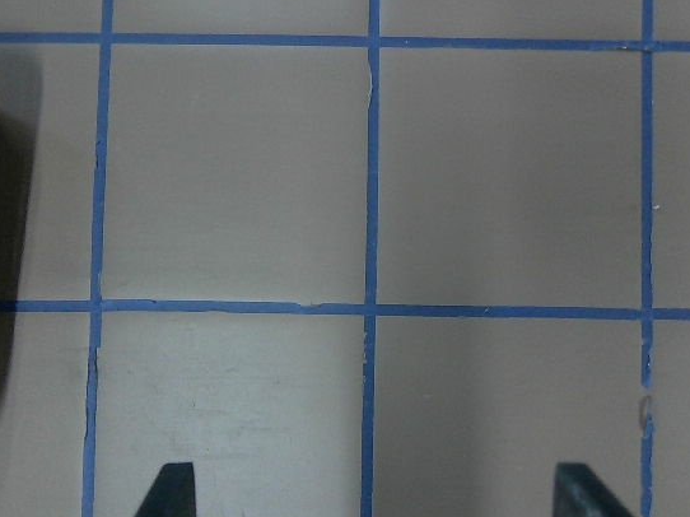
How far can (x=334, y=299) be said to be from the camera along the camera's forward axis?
515 mm

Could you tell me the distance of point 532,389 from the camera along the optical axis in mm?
516

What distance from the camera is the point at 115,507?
49.9cm

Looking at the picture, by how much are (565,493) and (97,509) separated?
0.47m

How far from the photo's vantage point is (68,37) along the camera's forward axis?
52.1 cm

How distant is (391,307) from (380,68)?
0.697ft

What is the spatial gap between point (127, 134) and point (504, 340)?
377 mm

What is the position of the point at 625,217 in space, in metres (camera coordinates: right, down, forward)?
(0.246, -0.036, 0.527)

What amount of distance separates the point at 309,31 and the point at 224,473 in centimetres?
39.5

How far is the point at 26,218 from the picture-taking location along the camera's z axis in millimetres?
511

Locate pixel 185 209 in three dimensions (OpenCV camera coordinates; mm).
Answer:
(-141, -43, 516)

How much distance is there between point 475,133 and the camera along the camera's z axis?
527 millimetres

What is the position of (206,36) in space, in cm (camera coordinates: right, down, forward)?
(-12.3, -19.8, 52.5)

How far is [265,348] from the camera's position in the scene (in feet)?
1.68

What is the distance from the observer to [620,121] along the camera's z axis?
531mm

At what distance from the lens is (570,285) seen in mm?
522

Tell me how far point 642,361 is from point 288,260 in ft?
1.05

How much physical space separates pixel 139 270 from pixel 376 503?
0.29 meters
